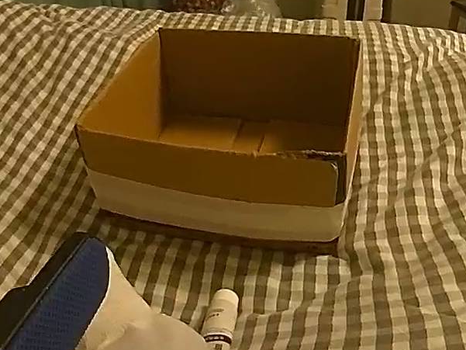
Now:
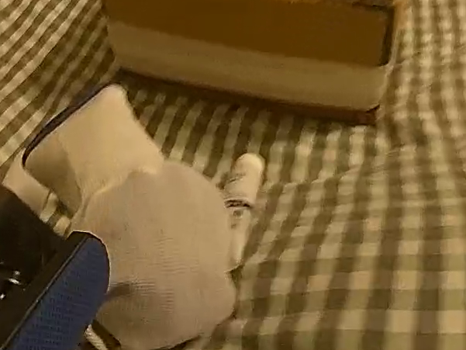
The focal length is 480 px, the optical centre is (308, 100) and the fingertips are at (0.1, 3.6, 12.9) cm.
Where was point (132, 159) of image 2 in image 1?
[125, 315]
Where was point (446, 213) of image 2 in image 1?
[398, 339]
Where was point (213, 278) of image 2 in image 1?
out of view
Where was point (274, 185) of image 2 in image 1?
[249, 316]
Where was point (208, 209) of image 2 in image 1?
out of view
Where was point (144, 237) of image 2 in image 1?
out of view
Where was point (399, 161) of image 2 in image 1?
[358, 289]
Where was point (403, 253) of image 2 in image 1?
out of view
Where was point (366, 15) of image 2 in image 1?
[320, 164]
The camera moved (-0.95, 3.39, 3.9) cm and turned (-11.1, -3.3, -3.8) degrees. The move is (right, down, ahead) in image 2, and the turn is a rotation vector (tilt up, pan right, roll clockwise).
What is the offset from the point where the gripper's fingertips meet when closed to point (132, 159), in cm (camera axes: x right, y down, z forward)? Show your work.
Match in image 1: (125, 315)
Lens distortion: too large to triangulate
Estimated depth ≈ 19.2 cm
Right of the camera ≈ -7.4 cm
Down from the camera ≈ 2.5 cm
Offset = (right, down, depth) − fingertips = (-7.4, 2.5, 19.2) − (0.1, 3.6, 12.9) = (-7.5, -1.1, 6.3) cm
Is that point where the fingertips would close? no
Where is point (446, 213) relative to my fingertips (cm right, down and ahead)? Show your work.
Match in image 1: (398, 339)
Lens distortion: large, but it has little effect on this depth
Corrected for the turn = (398, 339) rotated by (11.1, 3.3, 3.8) degrees = (407, 240)
Disparity in x = 407 − 446 = -39 px
Pixels from centre = 407 − 308 = 99 px
Depth = (focal length × move right − pixels from centre × move ahead) ÷ disparity = (480 × (-0.95) − 99 × 3.9) ÷ (-39) = (-456 − 386.1) ÷ (-39) = -842.1 ÷ (-39) = 21.6 cm
Right of the camera ≈ 6.5 cm
Down from the camera ≈ 5.3 cm
Offset = (right, down, depth) − fingertips = (6.5, 5.3, 21.6) − (0.1, 3.6, 12.9) = (6.4, 1.7, 8.7) cm
Is that point where the fingertips would close? no
